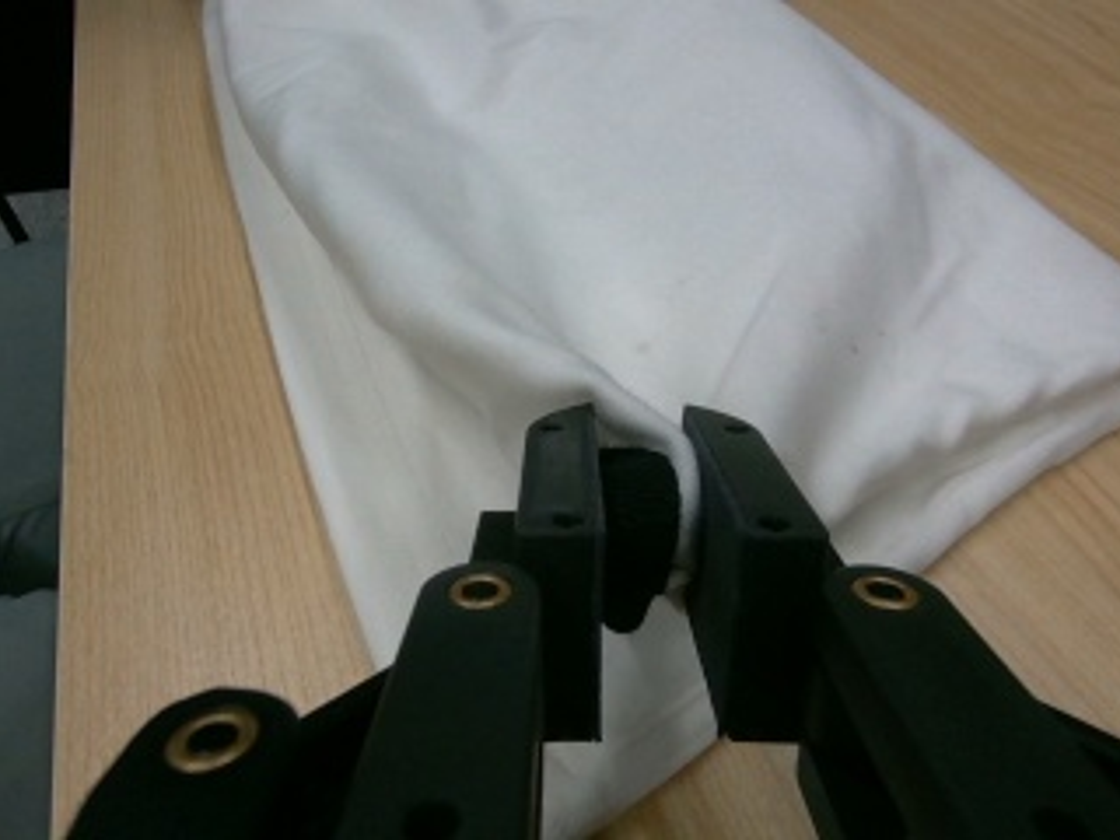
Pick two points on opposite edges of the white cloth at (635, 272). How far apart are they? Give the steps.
Real span ≈ 19.1 cm
Opposite edges: (275, 335), (1037, 203)
Apparent span = sqrt((1037 - 275)^2 + (335 - 203)^2) = 773 px
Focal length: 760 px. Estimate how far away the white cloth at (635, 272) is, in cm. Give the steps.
Distance = focal length * real span / apparent span = 760 * 19.1 / 773 = 18.8 cm
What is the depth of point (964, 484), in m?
0.138
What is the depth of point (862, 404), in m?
0.142
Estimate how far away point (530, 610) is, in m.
0.065
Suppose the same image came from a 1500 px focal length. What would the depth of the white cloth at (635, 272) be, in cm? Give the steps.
Distance = focal length * real span / apparent span = 1500 * 19.1 / 773 = 37.1 cm
